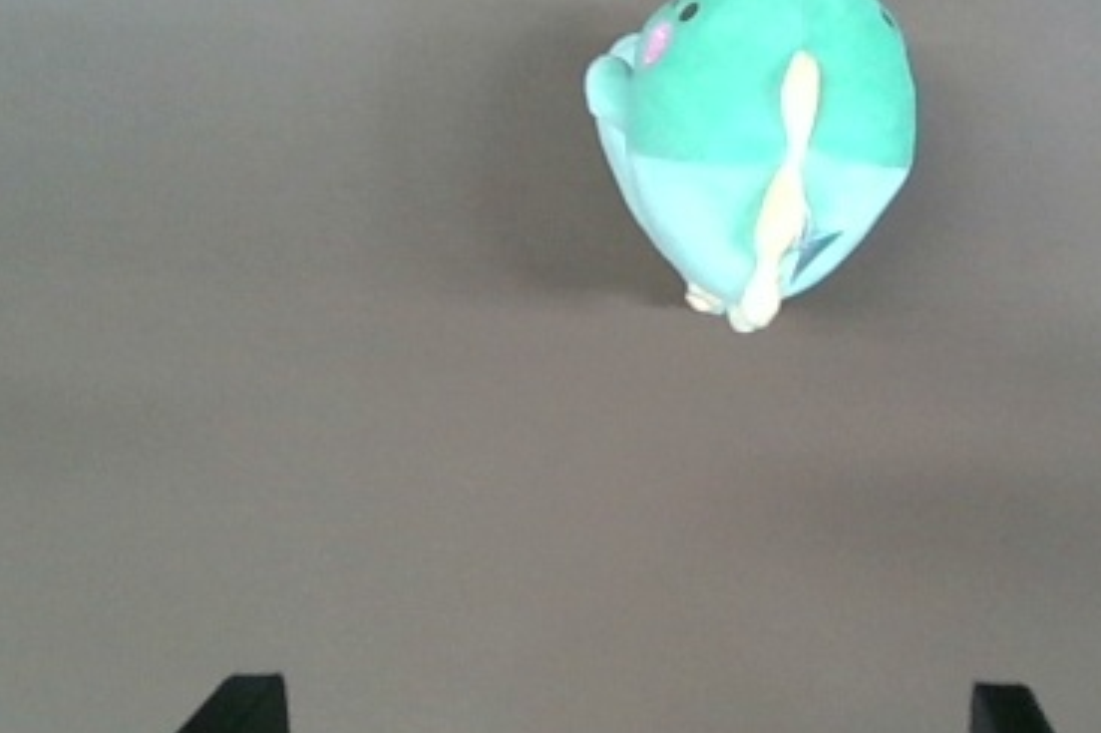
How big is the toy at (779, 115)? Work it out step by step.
Real size ≈ 11.7 cm
Edges: (638, 226), (895, 26)
Size in pixels = sqrt((895 - 638)^2 + (226 - 26)^2) = 326 px
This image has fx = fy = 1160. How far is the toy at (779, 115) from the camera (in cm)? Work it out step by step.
Distance = focal length * real size / size in pixels = 1160 * 11.7 / 326 = 41.6 cm
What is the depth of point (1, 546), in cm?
56.1
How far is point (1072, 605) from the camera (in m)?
0.62
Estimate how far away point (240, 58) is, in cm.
52.8
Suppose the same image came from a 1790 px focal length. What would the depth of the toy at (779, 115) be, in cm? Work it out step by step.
Distance = focal length * real size / size in pixels = 1790 * 11.7 / 326 = 64.2 cm
